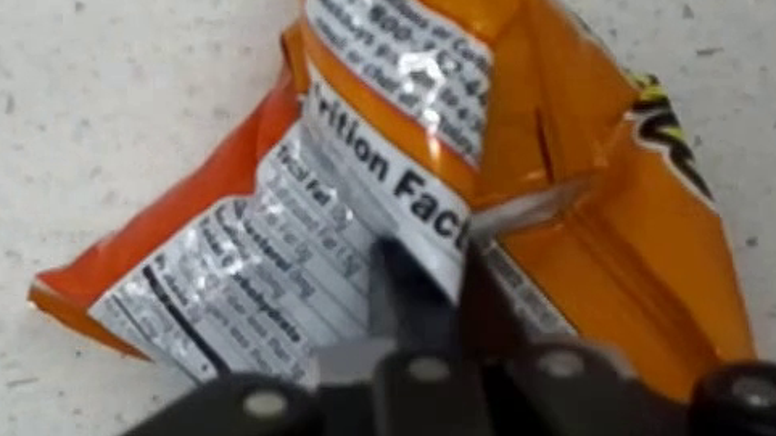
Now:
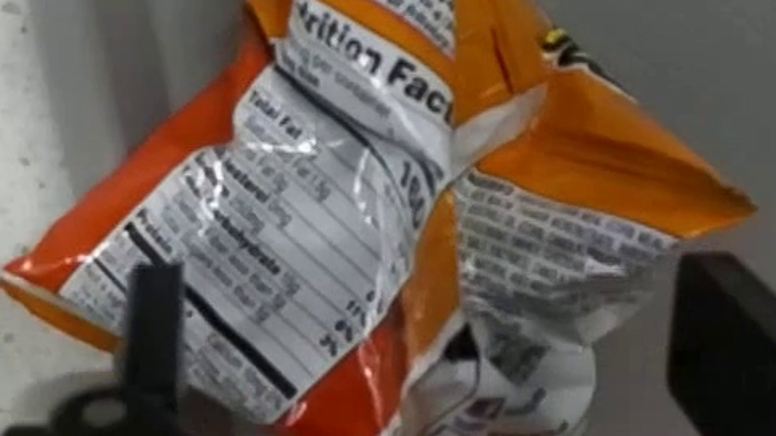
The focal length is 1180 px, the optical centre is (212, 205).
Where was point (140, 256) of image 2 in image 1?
moved
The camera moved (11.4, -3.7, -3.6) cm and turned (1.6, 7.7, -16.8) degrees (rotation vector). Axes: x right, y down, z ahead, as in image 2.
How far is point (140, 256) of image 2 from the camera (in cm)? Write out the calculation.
In image 1: it moved, so can't triangulate
Depth ≈ 19.4 cm
